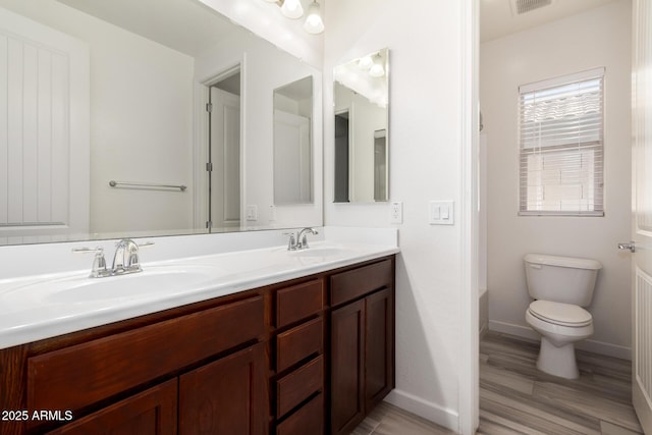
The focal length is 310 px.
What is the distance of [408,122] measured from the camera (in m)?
1.69

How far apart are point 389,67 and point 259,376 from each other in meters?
1.66

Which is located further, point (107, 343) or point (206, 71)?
point (206, 71)

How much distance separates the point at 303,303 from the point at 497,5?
2.50 m

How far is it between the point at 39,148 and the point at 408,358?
184 cm

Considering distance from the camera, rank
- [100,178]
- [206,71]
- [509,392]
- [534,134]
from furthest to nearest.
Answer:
[534,134], [509,392], [206,71], [100,178]

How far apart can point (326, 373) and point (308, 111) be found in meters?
1.55

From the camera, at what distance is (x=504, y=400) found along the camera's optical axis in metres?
1.74

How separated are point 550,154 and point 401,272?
1739mm

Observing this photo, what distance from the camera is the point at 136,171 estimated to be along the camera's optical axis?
125cm

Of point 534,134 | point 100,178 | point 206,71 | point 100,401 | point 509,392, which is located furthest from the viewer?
point 534,134

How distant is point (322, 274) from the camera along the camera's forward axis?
1.22 meters

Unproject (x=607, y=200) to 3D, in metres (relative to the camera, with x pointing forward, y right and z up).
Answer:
(2.20, 2.01, 0.12)

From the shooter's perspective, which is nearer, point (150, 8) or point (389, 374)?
point (150, 8)

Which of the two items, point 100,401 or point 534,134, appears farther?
point 534,134

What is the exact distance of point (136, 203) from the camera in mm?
1249

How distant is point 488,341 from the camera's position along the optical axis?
2.49 m

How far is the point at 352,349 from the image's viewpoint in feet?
4.48

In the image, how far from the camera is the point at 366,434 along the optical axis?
4.88 feet

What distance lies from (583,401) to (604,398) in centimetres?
14

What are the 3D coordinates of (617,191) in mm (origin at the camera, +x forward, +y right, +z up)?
(2168, 2047, 186)

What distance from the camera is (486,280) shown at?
2703 mm

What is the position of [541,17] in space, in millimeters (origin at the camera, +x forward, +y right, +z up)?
(2338, 1630, 1510)
